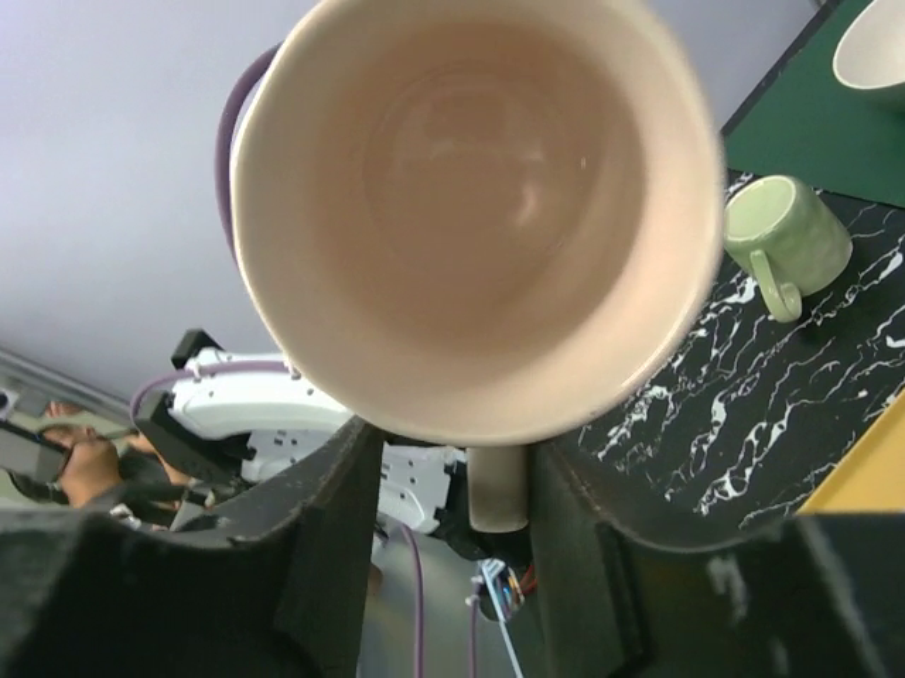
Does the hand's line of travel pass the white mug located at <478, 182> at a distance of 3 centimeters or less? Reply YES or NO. NO
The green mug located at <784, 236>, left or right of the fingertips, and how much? right: 28.3 centimeters
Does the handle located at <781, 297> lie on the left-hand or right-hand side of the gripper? right
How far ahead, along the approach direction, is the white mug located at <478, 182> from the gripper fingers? 2.8 centimeters
